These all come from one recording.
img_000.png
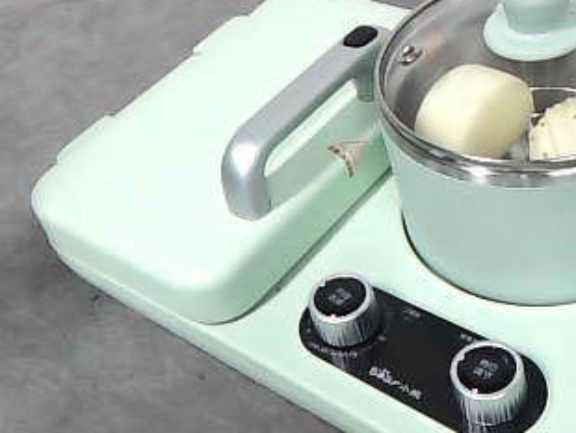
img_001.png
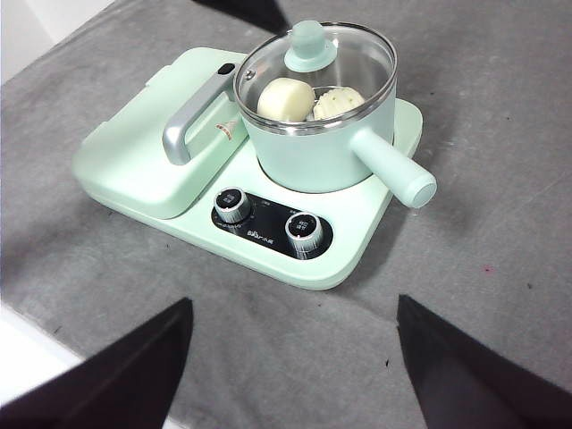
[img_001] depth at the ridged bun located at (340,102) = 0.39 m
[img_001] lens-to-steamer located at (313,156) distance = 0.37 m
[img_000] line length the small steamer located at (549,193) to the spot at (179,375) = 0.25 m
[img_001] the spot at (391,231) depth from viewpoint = 0.43 m
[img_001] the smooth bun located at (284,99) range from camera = 0.41 m
